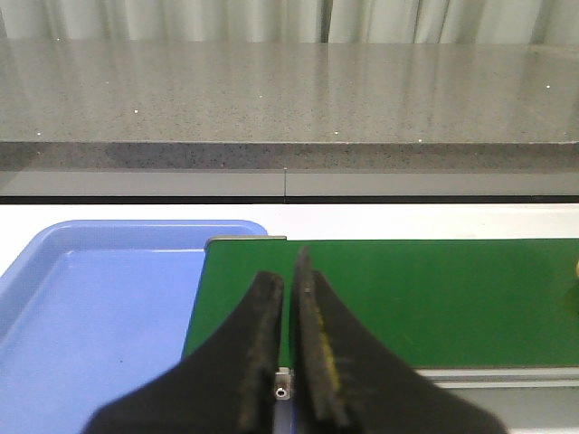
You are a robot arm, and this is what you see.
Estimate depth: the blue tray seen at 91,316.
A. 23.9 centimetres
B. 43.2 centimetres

B

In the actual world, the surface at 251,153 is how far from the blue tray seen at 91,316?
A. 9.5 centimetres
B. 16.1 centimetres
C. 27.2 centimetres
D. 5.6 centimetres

C

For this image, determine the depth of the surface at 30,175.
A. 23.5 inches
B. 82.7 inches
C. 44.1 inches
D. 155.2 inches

A

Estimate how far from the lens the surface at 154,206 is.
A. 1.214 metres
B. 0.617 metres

B

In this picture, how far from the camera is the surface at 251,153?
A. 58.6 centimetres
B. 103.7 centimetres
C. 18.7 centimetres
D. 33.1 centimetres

A

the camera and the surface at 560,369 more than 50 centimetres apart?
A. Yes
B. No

B

